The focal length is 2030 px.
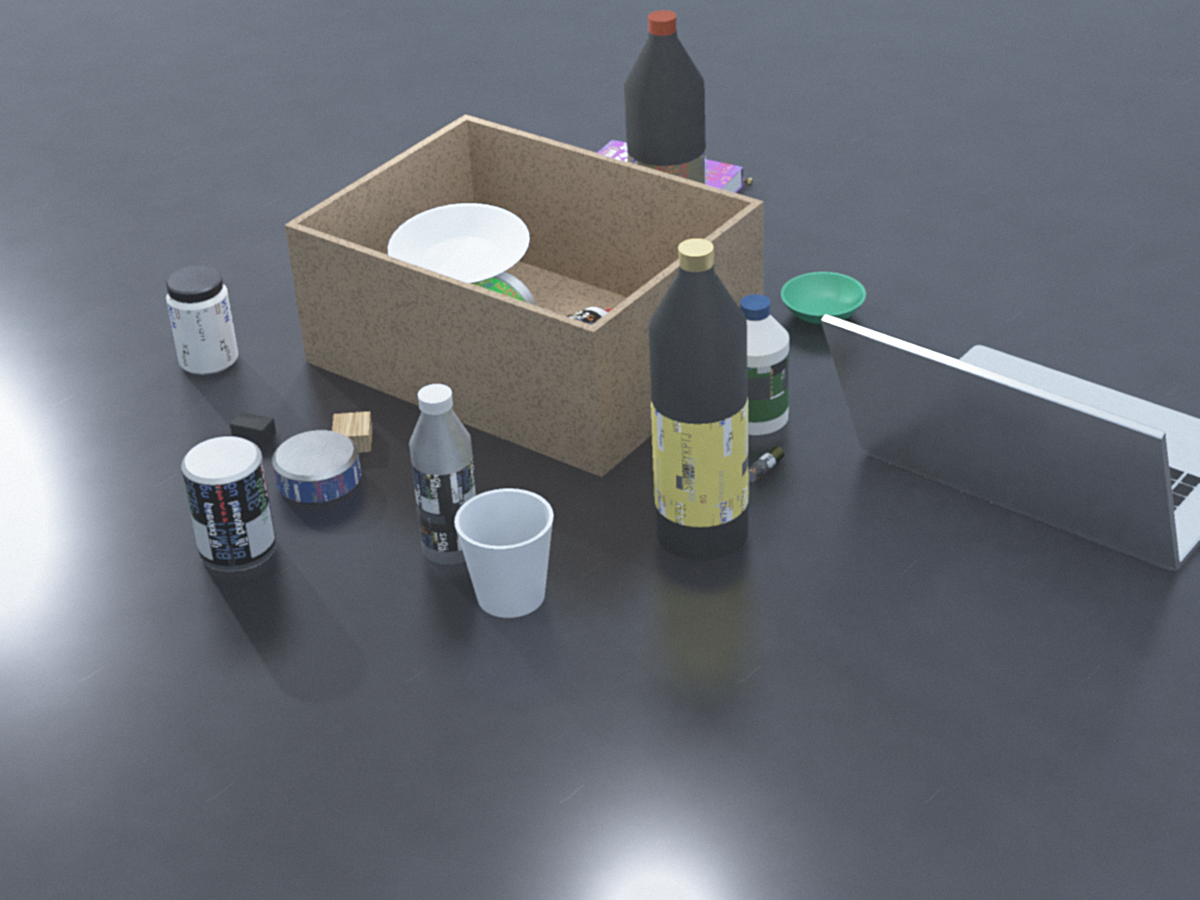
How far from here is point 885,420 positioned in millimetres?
1946

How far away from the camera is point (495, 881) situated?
62.43 inches

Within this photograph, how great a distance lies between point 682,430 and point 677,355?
0.079 m

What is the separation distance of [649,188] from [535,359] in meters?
0.301

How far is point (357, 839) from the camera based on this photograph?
1.630 m

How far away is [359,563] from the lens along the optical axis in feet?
6.306

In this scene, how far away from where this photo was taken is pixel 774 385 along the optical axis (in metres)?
2.035

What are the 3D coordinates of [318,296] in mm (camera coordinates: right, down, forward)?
(-298, -162, 2146)

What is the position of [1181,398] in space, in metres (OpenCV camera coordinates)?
(0.596, -0.053, 2.082)

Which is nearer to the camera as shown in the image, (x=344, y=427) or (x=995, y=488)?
(x=995, y=488)

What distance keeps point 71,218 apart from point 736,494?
3.483 ft

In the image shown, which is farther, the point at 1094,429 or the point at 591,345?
the point at 591,345

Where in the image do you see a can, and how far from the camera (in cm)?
[229,504], 187.1 cm

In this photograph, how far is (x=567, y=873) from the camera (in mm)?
1589

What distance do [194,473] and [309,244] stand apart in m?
0.348

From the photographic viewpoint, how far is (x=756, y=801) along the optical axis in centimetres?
164.3

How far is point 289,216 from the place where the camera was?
2.492 m

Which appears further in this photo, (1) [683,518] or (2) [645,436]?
(2) [645,436]
